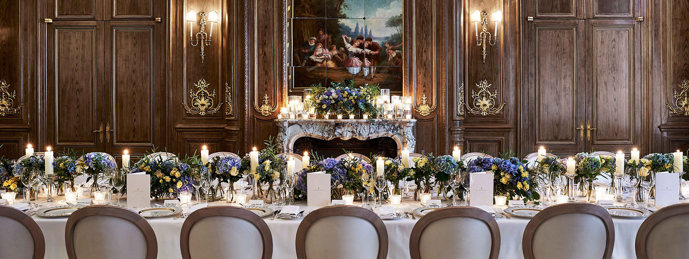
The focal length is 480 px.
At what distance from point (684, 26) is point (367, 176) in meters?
5.96

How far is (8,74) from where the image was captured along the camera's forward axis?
659 centimetres

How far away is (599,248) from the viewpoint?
2197 mm

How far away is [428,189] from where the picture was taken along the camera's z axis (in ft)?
10.3

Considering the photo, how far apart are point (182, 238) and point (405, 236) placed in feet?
3.55

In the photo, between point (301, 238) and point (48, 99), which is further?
point (48, 99)

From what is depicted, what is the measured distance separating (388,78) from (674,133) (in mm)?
3984

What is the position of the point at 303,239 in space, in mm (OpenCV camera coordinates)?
(-184, 492, 2143)

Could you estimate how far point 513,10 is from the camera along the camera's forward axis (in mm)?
6457

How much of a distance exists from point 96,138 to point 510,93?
5.83 meters

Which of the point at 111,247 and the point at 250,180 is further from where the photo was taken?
the point at 250,180

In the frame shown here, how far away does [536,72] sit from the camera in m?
6.61

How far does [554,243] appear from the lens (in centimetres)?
218

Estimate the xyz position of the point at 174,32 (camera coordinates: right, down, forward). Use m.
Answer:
(-2.34, -1.34, 6.57)

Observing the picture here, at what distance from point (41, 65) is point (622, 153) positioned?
23.2 feet

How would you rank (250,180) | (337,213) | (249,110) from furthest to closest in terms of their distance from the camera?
(249,110), (250,180), (337,213)

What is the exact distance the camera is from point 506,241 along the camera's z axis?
2.42m

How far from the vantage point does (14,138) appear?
6.61 meters

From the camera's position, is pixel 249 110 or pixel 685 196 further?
pixel 249 110

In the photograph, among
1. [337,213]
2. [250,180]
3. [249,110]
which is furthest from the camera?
[249,110]

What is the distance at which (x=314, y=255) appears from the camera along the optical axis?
217 centimetres

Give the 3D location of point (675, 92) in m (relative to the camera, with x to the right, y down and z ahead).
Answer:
(4.51, -0.50, 6.50)

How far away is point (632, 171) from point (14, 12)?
750 cm
